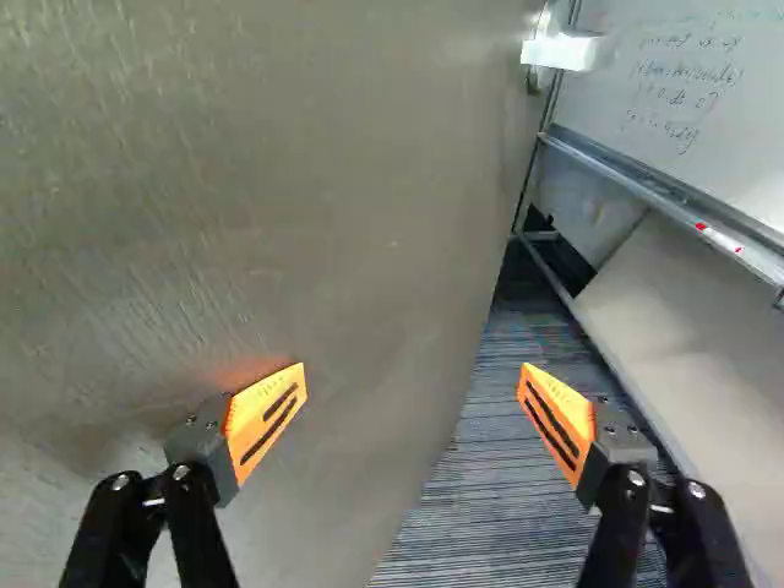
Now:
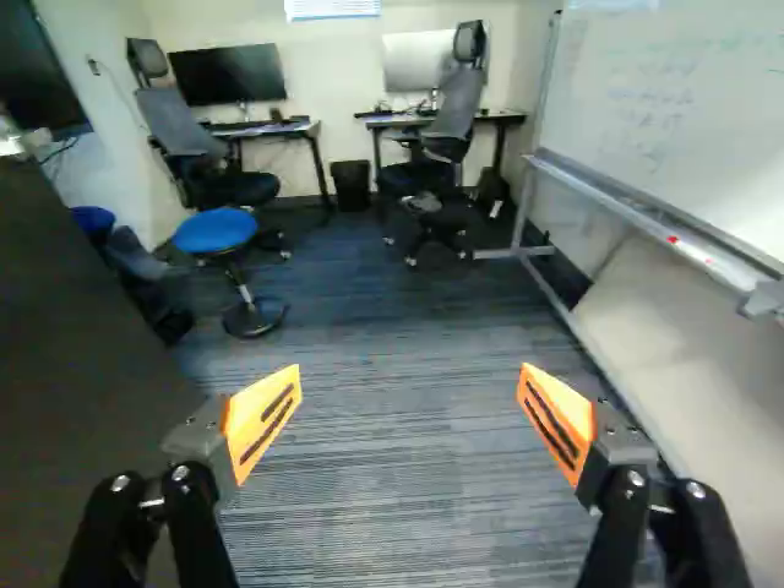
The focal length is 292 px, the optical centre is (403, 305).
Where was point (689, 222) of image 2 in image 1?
[717, 208]
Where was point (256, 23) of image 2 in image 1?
out of view
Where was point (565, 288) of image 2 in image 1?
[568, 275]
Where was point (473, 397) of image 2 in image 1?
[473, 383]
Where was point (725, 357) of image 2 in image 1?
[737, 351]
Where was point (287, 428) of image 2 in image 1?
hidden
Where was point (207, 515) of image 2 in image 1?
on the gripper
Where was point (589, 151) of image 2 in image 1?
[610, 129]
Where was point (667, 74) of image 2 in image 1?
[705, 48]
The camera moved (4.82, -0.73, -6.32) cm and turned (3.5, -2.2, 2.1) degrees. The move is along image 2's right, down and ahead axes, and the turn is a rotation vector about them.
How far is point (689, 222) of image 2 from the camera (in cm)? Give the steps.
In image 1: (717, 208)
Lens distortion: too large to triangulate
Estimated depth ≈ 74.6 cm
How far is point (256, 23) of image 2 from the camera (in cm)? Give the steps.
In image 1: out of view, so can't triangulate
Estimated depth ≈ 220.7 cm
